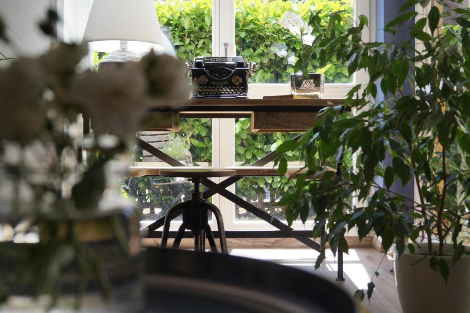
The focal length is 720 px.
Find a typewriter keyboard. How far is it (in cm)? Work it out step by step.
Position in the image: (219, 91)
Opposite edges: (194, 91), (246, 92)
Apparent size = √((246 − 194)² + (92 − 91)²) = 52 px
Real size ≈ 26.0 cm
Distance from the camera = focal length × real size / apparent size = 720 × 26.0 / 52 = 360.0 cm
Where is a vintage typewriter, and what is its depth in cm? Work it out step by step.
Position in the image: (220, 77)
Opposite edges: (192, 77), (249, 76)
Apparent size = √((249 − 192)² + (77 − 76)²) = 57 px
Real size ≈ 29.0 cm
Distance from the camera = focal length × real size / apparent size = 720 × 29.0 / 57 = 366.3 cm
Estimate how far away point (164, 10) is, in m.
4.346
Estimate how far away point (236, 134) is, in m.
4.341
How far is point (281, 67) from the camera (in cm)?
439.0
